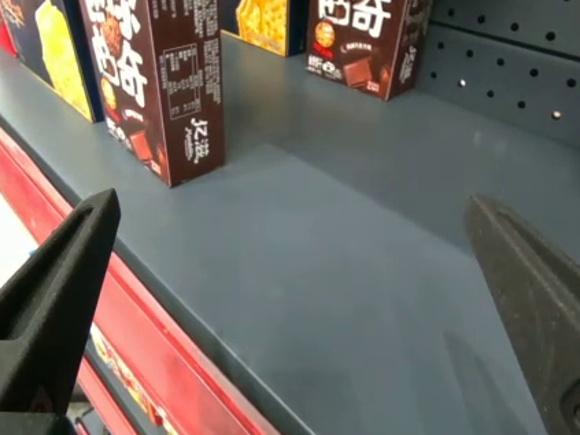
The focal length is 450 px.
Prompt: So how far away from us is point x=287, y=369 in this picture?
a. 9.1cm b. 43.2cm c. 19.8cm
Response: c

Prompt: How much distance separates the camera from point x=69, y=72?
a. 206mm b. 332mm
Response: b

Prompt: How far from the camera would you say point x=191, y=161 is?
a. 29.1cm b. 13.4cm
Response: a

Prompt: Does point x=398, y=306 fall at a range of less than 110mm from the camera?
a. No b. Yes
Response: a

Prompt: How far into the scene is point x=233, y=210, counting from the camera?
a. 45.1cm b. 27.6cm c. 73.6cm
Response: b

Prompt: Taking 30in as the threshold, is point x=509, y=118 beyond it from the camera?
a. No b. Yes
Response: a

